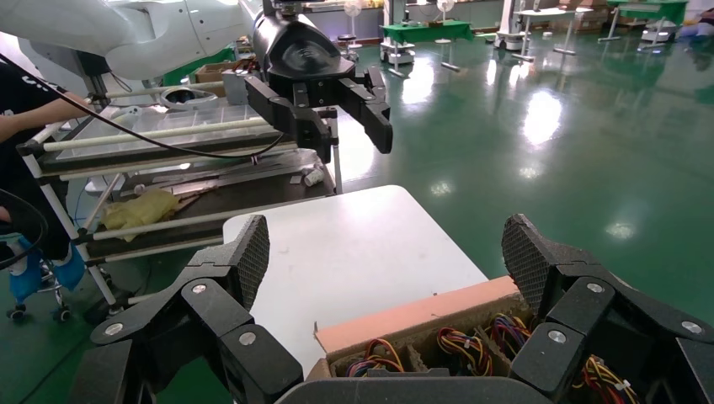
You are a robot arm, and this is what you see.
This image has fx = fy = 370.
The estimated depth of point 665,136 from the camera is 3.174 metres.
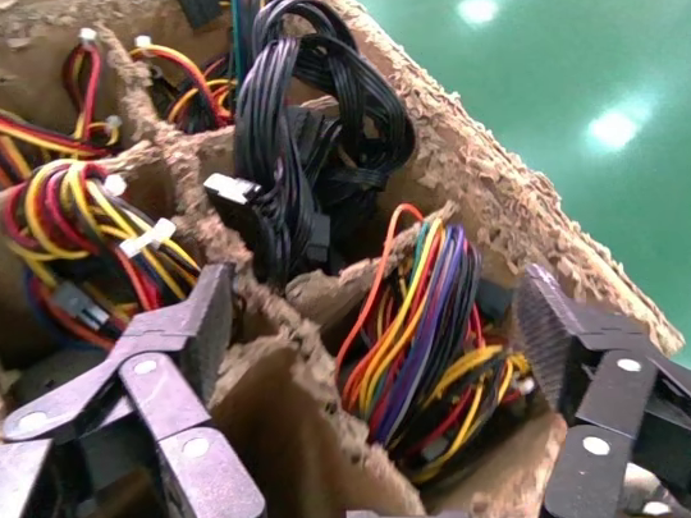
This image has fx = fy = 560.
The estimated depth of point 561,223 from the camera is 0.214 metres.
